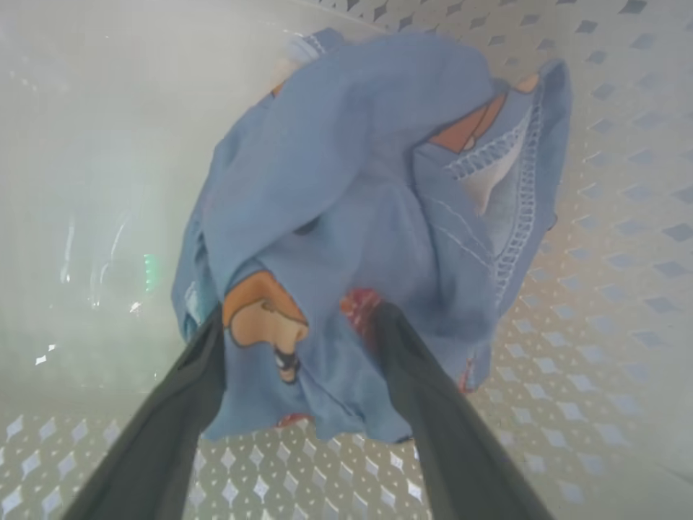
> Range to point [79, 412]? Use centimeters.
14.4 centimeters
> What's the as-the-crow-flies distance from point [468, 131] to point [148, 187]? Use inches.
5.2 inches
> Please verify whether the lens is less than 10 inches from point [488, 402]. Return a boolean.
true
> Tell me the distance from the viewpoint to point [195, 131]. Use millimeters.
152 millimeters
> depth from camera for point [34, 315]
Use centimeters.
14.0 centimeters
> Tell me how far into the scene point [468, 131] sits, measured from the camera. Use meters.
0.103 meters
